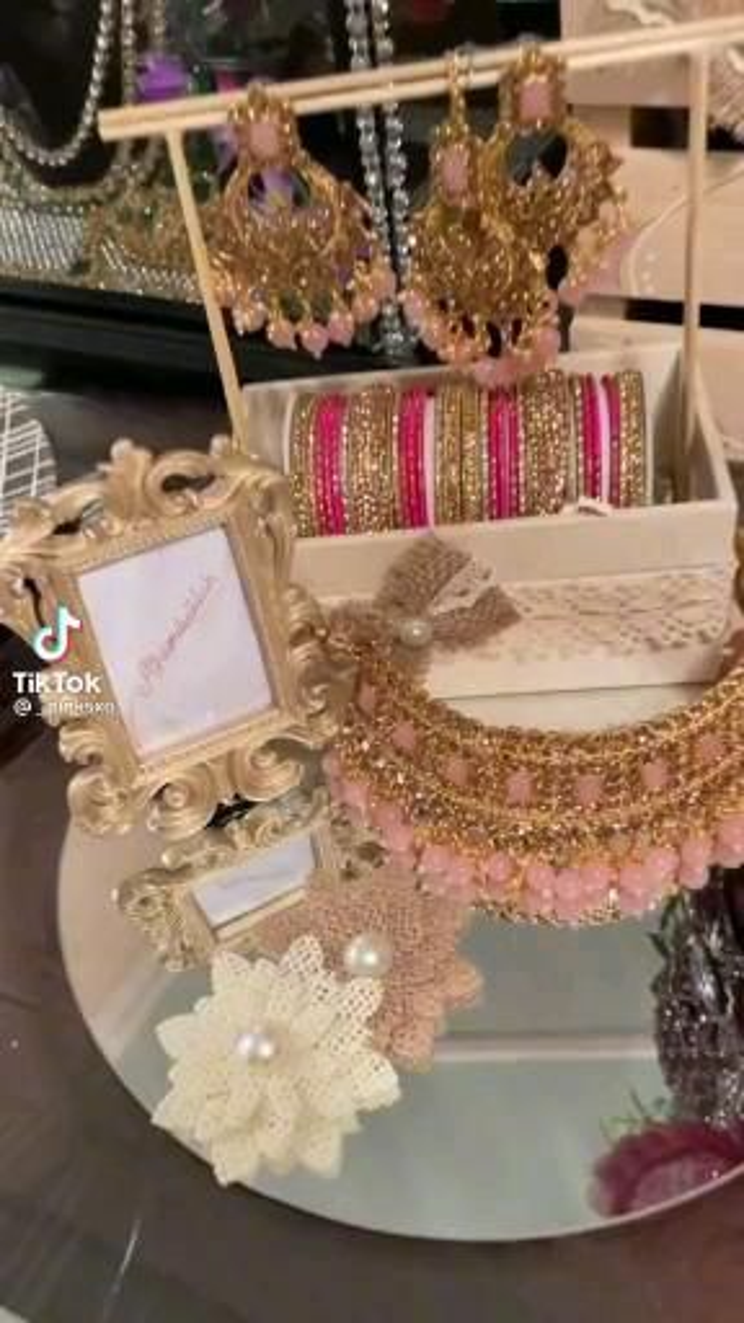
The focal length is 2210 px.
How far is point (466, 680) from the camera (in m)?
0.894
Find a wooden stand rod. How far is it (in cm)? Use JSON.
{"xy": [691, 254], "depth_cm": 84.0}
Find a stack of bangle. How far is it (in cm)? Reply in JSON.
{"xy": [466, 453], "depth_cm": 87.4}
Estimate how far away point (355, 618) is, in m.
0.868
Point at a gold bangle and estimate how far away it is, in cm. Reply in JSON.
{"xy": [370, 461], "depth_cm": 87.9}
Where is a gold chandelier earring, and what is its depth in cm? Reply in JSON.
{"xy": [471, 264], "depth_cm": 81.2}
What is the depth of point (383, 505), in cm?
88.2
